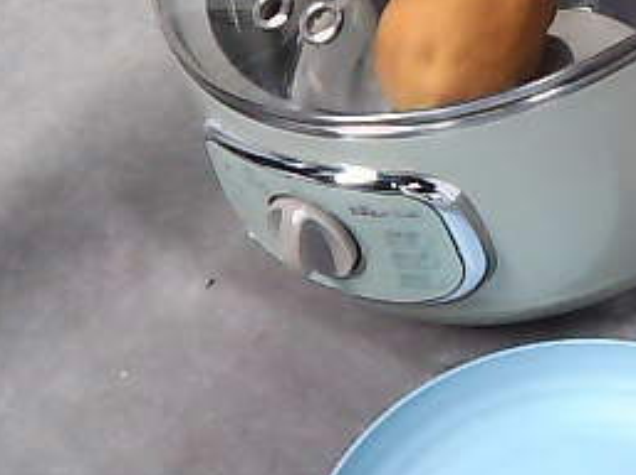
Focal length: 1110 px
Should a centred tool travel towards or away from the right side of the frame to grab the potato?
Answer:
Towards
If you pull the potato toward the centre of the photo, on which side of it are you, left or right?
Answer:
Left
